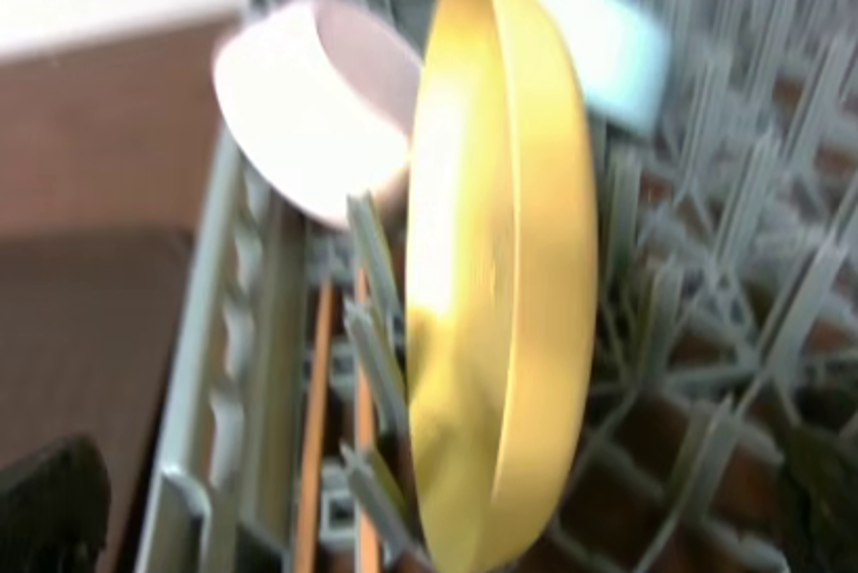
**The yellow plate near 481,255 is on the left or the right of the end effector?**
right

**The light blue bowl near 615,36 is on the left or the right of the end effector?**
right

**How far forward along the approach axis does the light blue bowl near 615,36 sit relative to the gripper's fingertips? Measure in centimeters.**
23.4

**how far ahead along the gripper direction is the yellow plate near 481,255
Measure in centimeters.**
16.8

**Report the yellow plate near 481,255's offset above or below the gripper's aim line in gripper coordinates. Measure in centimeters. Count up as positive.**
-4.4

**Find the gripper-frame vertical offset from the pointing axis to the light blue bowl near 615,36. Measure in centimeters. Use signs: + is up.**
2.9

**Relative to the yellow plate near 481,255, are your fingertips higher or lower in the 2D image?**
lower

